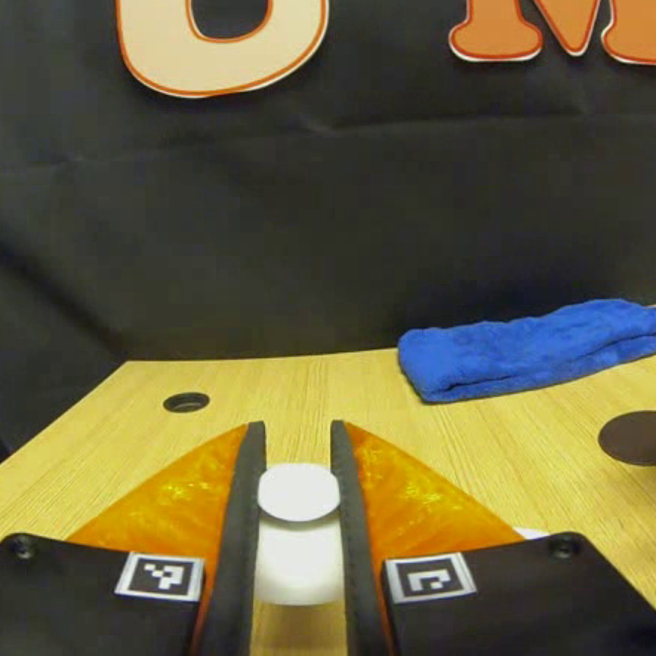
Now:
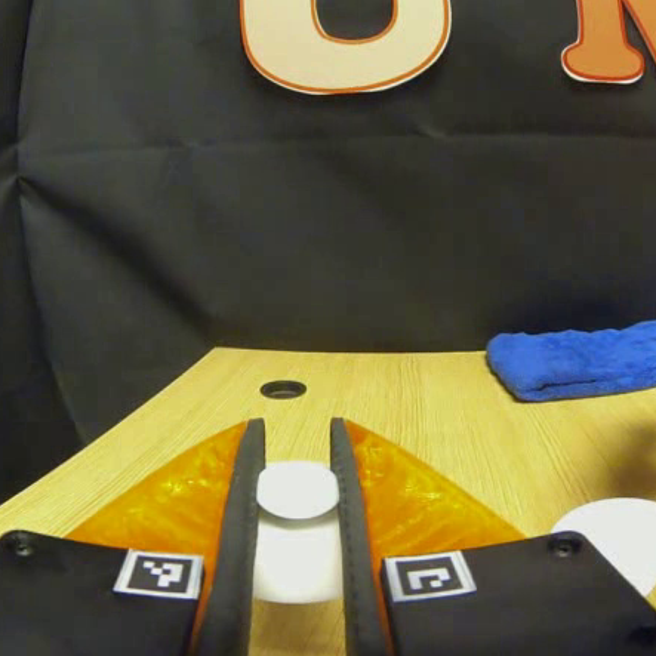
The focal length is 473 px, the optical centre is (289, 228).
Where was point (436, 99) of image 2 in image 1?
[319, 93]
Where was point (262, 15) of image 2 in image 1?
[138, 20]
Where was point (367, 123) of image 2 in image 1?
[251, 123]
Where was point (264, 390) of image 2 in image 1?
[167, 403]
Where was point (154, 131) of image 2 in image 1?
[39, 147]
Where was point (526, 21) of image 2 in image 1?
[411, 3]
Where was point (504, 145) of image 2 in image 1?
[393, 136]
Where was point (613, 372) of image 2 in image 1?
[528, 366]
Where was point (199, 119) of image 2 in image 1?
[80, 132]
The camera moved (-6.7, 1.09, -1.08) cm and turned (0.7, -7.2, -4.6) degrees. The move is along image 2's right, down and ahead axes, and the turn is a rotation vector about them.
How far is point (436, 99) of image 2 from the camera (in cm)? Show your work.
Match in image 1: (319, 93)
Lens distortion: too large to triangulate
Depth ≈ 54.9 cm
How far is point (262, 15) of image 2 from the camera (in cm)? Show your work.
Match in image 1: (138, 20)
Lens distortion: too large to triangulate
Depth ≈ 56.3 cm
